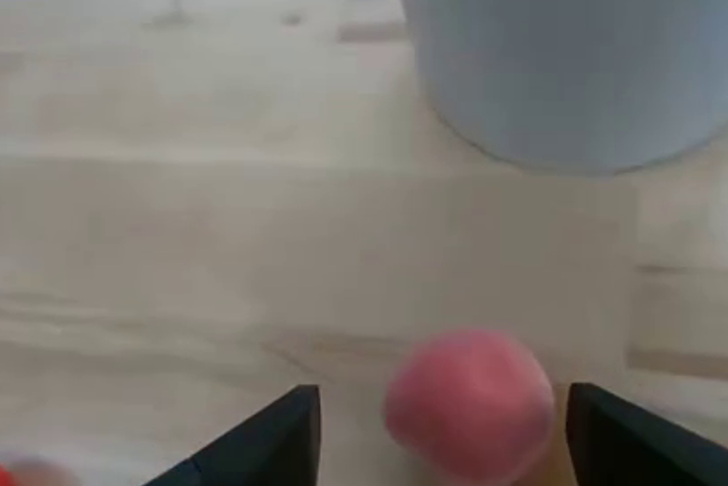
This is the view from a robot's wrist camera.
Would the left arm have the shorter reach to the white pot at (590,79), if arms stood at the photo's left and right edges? no
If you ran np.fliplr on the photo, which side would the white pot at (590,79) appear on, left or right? left
